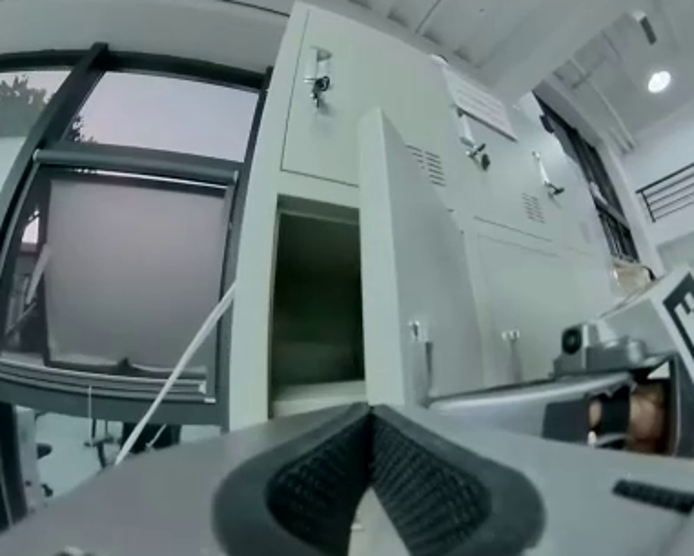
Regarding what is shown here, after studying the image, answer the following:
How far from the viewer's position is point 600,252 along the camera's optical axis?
0.608 meters

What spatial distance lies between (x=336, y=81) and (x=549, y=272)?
19.92 inches

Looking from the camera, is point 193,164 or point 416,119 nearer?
point 416,119

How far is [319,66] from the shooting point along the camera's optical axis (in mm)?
360

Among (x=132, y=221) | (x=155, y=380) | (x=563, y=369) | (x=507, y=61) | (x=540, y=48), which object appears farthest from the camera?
(x=507, y=61)

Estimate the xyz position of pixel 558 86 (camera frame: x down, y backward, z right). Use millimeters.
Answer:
(-3022, -3026, 3262)

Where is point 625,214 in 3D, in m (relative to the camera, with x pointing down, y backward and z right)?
(-1.125, -3.462, 4.993)

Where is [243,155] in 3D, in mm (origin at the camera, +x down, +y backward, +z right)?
(-541, -1141, -472)

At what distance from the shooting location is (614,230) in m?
2.897

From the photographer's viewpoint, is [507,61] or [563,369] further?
[507,61]

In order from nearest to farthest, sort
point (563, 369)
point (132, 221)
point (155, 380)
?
point (563, 369)
point (155, 380)
point (132, 221)

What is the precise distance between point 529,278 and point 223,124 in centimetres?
137.0

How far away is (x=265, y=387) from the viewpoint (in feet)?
0.726

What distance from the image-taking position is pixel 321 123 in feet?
1.074

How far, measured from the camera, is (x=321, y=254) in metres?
0.468

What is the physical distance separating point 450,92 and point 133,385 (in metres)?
1.152

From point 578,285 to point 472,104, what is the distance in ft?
1.543

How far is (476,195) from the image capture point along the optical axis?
16.17 inches

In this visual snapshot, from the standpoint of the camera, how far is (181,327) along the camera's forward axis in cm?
87.1

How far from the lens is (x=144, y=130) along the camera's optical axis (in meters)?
1.002

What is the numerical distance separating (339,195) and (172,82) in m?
1.490

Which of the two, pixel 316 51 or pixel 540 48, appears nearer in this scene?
pixel 316 51

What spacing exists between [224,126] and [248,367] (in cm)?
131.1
